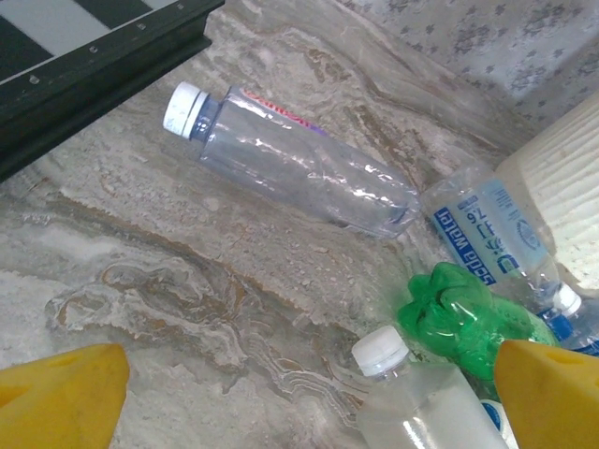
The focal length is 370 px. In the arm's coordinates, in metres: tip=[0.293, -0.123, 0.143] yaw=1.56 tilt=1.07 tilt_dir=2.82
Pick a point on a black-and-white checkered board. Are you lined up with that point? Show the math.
Black-and-white checkered board: at (94, 47)
Going straight down, the gripper lands at: (191, 403)
Offset right in the image: about -0.094 m
Offset up in the image: about 0.175 m
Image right, in the arm's axes = (cos(yaw), sin(yaw)) = (cos(1.56), sin(1.56)) = (0.011, 1.000)
Image up, in the arm's axes = (-sin(yaw), cos(yaw)) = (-1.000, 0.011)
Move = offset right * image right + offset up * image up = -0.094 * (0.011, 1.000) + 0.175 * (-1.000, 0.011) = (-0.176, -0.092) m
New position = tip + move = (0.293, -0.123) + (-0.176, -0.092) = (0.117, -0.215) m
Distance to move = sqrt((-0.176)^2 + (-0.092)^2) = 0.199 m
Lined up (within 0.02 m)? 0.199 >= 0.02, so no
